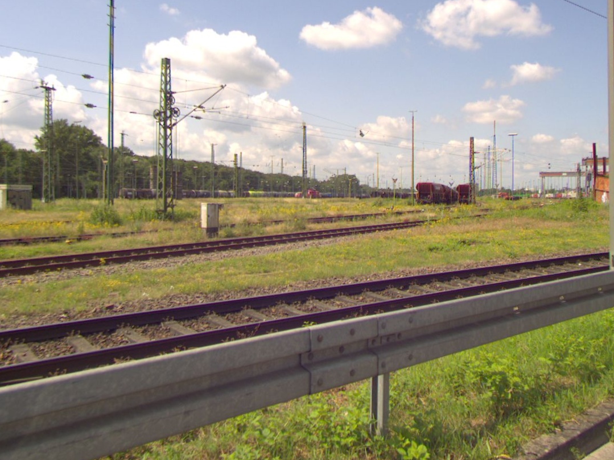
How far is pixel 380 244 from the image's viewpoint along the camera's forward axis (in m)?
16.9

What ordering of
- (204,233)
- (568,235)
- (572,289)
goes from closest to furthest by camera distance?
(572,289), (568,235), (204,233)

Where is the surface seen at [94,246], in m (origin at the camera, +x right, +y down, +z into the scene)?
(-6.87, 0.50, 18.10)

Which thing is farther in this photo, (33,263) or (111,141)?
(111,141)

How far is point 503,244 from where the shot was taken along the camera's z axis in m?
17.4

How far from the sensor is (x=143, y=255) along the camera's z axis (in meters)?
14.9

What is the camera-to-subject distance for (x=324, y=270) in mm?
11575

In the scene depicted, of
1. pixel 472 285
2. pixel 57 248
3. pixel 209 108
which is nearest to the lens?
pixel 472 285

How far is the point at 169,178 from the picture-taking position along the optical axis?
31497mm

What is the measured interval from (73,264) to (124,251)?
3.13 meters

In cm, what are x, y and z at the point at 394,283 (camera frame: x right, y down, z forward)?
(161, 95, 1062)

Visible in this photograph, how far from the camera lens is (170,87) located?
102 ft

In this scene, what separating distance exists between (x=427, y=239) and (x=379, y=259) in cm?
462

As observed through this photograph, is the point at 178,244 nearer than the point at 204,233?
Yes

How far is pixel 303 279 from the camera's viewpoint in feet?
36.6

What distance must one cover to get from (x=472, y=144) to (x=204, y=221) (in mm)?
57929

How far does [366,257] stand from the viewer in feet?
46.5

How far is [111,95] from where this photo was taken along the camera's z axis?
29404 millimetres

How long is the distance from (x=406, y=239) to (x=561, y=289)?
336 inches

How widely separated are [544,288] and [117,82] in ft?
77.9

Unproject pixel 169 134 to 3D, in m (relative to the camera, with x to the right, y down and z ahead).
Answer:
(-7.79, -5.19, 31.38)

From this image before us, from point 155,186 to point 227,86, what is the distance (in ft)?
21.7

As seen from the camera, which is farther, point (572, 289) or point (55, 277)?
point (55, 277)
